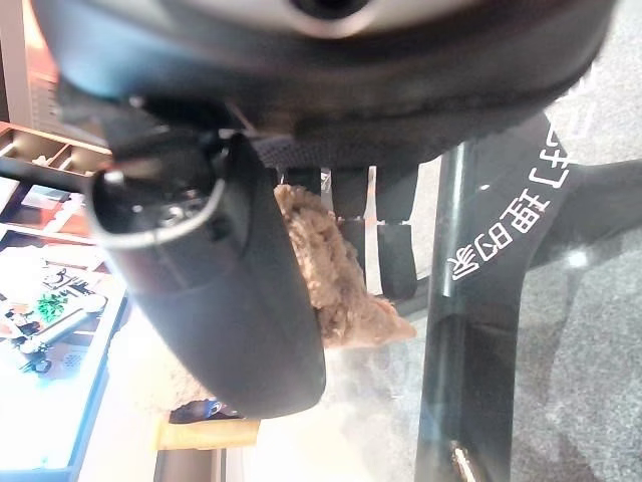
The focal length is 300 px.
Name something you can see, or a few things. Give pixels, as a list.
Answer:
- dark table leg (471,330)
- tan cloth (336,292)
- glass table (591,330)

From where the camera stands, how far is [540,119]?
0.688 feet

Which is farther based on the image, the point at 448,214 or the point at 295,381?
the point at 448,214

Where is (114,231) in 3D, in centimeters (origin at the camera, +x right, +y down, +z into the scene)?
(-3.4, -0.3, 5.1)

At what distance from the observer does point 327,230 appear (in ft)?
0.34

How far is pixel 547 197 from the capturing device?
195 mm

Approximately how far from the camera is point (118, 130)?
4.9 centimetres

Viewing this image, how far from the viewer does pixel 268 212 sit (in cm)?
6.2

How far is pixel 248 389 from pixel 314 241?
0.05 meters

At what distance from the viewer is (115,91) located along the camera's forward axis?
0.05m

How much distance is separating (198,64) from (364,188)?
8.6 centimetres

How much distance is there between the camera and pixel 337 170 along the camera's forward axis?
112mm

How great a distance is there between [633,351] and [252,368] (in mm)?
551

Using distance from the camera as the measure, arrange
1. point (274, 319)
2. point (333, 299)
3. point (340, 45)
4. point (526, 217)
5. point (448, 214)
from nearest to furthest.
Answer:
point (340, 45), point (274, 319), point (333, 299), point (526, 217), point (448, 214)

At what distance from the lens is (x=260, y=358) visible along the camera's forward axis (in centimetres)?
7.0

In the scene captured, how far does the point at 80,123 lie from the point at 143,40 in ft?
0.06

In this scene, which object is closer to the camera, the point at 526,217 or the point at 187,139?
the point at 187,139

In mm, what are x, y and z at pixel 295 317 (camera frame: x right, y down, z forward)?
(-6, 16, 72)
